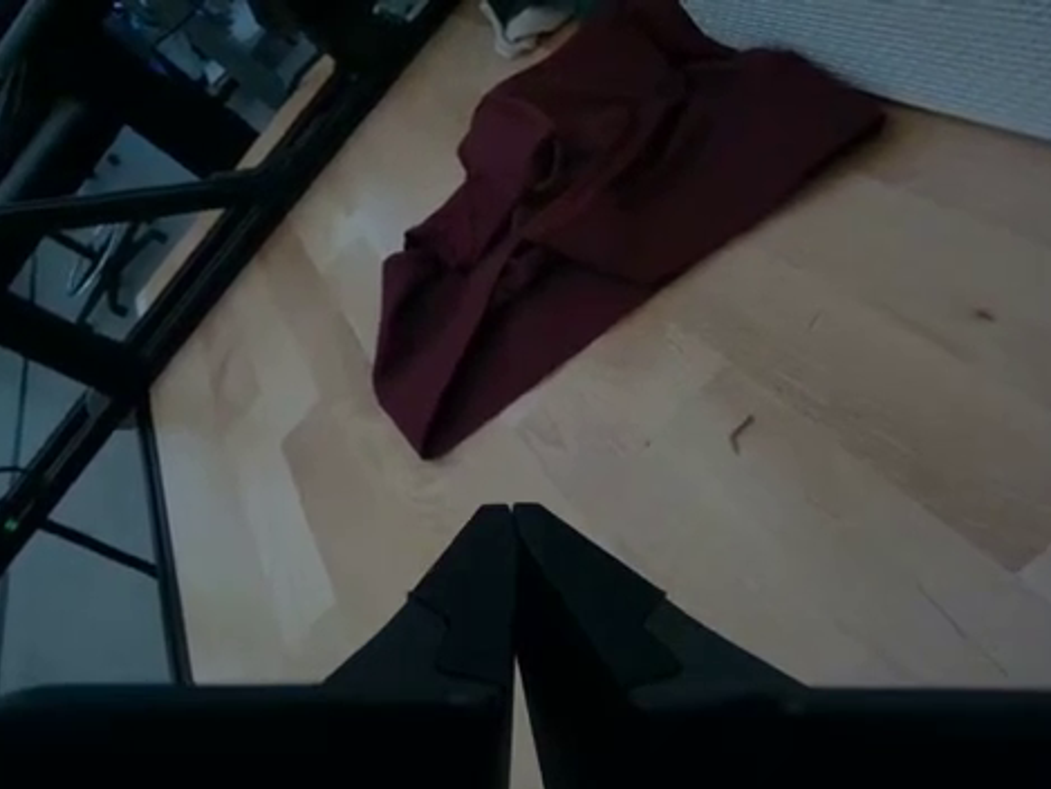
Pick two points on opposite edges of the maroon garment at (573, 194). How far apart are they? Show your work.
Actual span ≈ 23.4 cm
Edge pixels: (380, 343), (762, 50)
Apparent span = √((762 - 380)² + (343 - 50)²) = 481 px
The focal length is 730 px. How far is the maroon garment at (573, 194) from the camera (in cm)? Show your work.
Distance = focal length · actual span / apparent span = 730 · 23.4 / 481 = 35.5 cm
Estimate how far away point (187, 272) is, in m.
0.67
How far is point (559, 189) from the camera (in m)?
0.36
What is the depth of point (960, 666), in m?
0.20
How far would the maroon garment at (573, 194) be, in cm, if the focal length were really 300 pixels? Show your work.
Distance = focal length · actual span / apparent span = 300 · 23.4 / 481 = 14.6 cm
